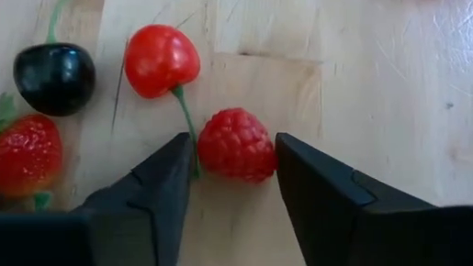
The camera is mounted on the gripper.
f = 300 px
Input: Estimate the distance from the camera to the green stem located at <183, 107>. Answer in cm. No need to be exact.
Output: 11cm.
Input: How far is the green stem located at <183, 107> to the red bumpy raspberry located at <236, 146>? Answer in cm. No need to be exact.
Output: 3cm.
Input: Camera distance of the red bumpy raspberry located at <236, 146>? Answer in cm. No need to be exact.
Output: 10cm.
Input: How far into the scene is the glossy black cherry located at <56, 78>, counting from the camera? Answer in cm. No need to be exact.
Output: 9cm.
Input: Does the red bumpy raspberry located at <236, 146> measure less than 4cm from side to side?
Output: Yes.
